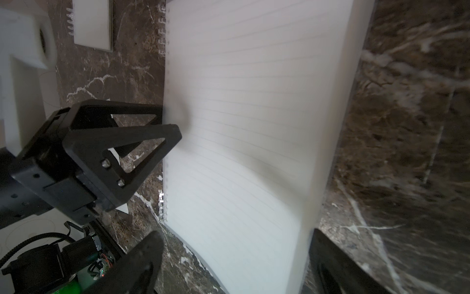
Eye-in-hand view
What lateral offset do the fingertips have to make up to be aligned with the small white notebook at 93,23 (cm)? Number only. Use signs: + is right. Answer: -24
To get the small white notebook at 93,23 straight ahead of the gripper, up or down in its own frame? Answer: up
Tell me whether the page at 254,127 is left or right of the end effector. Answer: right
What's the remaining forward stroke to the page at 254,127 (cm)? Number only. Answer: 7
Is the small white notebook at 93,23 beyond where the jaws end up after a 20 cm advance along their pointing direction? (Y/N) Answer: Y
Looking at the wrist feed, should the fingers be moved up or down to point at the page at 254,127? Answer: up
